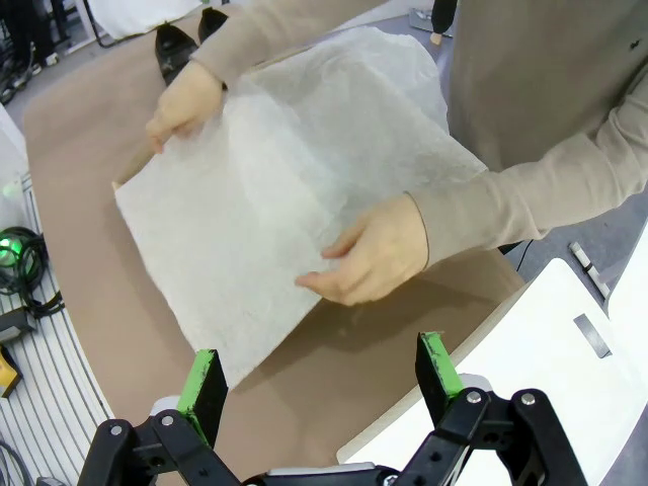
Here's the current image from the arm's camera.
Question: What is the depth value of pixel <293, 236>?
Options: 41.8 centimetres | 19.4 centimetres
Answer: 41.8 centimetres

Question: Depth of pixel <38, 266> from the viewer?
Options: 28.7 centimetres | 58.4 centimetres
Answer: 58.4 centimetres

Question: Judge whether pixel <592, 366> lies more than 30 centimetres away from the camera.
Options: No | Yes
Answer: Yes

